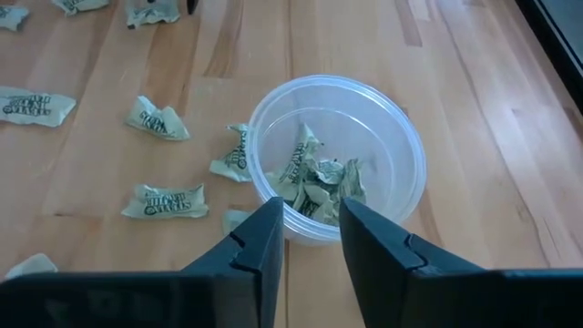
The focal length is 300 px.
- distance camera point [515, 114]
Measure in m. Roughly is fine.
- about 0.33 m
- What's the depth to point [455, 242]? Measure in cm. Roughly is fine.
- about 25 cm
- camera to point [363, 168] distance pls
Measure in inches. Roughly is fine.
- about 9 in
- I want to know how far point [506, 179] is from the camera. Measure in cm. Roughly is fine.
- about 29 cm
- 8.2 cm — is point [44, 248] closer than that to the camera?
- nope
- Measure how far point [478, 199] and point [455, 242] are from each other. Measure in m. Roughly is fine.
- about 0.05 m
